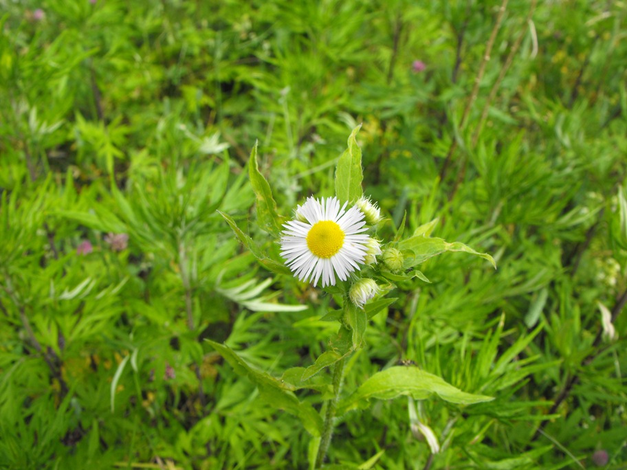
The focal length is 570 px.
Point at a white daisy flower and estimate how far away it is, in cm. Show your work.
Pixel: (324, 241)
Edge pixels: (292, 271), (358, 209)
Apparent size = √((358 − 292)² + (271 − 209)²) = 91 px
Physical size ≈ 2.0 cm
Depth = focal length × physical size ÷ apparent size = 570 × 2.0 ÷ 91 = 12.5 cm
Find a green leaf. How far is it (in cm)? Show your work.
Pixel: (407, 387)
Edge pixels: (339, 405), (492, 398)
Apparent size = √((492 − 339)² + (405 − 398)²) = 153 px
Physical size ≈ 3.9 cm
Depth = focal length × physical size ÷ apparent size = 570 × 3.9 ÷ 153 = 14.5 cm
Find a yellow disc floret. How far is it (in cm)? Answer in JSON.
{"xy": [325, 238], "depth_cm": 12.5}
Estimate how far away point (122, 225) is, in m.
0.197
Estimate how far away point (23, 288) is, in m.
0.204
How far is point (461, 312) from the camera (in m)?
0.206
